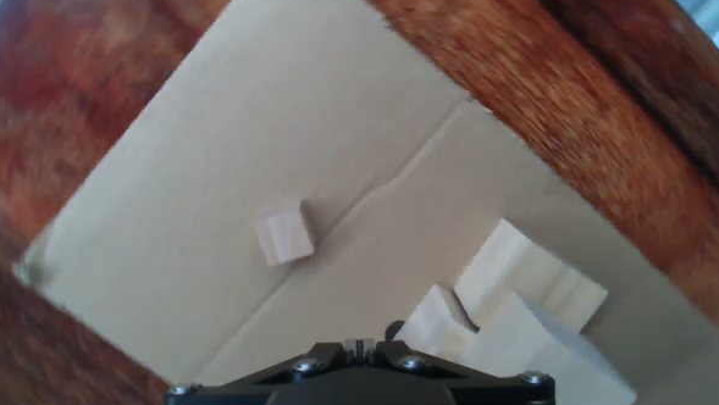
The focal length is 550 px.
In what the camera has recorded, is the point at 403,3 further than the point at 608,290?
No

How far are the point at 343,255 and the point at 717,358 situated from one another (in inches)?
11.71

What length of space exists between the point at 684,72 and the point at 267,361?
1.143ft

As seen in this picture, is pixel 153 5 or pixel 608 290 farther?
pixel 608 290

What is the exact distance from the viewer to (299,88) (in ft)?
1.158

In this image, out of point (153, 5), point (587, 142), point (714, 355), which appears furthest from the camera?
point (714, 355)

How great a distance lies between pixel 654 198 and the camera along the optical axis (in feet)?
1.278

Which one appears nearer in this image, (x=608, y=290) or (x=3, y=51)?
(x=3, y=51)

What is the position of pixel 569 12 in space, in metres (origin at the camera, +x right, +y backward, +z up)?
(0.136, -0.356, 0.123)

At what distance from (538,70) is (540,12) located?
3.6 centimetres

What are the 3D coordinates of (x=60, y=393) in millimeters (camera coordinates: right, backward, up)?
(-213, -401, -136)

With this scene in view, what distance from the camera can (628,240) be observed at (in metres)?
0.395

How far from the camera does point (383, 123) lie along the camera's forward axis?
14.21 inches

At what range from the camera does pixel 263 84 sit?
1.153 feet

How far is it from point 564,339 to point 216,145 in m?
0.238

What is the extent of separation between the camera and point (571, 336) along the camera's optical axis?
0.314 meters

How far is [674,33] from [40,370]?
49.2 cm

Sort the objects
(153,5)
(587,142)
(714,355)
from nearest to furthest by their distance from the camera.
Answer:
(153,5)
(587,142)
(714,355)

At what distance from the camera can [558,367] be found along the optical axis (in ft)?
0.906

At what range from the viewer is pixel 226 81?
1.149 ft

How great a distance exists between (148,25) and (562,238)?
0.308m

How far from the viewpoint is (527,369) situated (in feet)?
0.903

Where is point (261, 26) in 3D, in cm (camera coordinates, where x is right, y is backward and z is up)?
(-6.1, -34.4, 11.0)
